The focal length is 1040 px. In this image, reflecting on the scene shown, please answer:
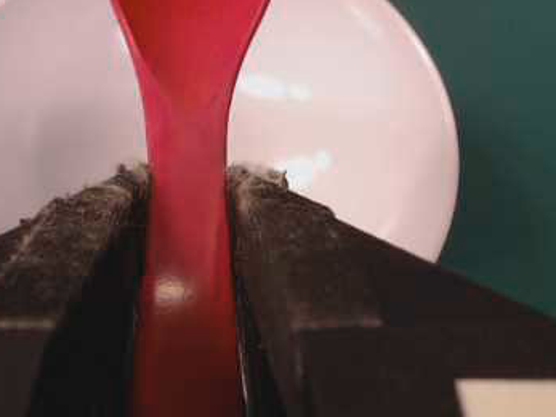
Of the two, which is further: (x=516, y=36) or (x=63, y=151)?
(x=516, y=36)

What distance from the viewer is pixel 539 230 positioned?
37.7 cm

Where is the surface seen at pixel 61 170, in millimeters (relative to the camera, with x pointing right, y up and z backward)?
(-73, 13, -347)

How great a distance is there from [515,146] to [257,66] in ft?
0.331

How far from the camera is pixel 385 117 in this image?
1.110 feet

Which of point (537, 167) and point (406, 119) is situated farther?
point (537, 167)

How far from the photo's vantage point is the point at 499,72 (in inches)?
15.94

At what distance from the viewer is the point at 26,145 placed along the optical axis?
33.6cm

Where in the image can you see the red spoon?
(186,84)

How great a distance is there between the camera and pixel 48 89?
34.2cm

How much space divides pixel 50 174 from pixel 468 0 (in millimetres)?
184

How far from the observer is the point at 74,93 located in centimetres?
35.1

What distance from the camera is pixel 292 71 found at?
0.367 m

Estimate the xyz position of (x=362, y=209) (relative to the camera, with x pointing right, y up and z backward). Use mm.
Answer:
(27, 0, -341)

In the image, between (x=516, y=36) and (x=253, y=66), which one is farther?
(x=516, y=36)

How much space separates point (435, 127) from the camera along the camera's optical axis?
317 millimetres

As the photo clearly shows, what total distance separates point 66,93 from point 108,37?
24 millimetres

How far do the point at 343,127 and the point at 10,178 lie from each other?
113 mm
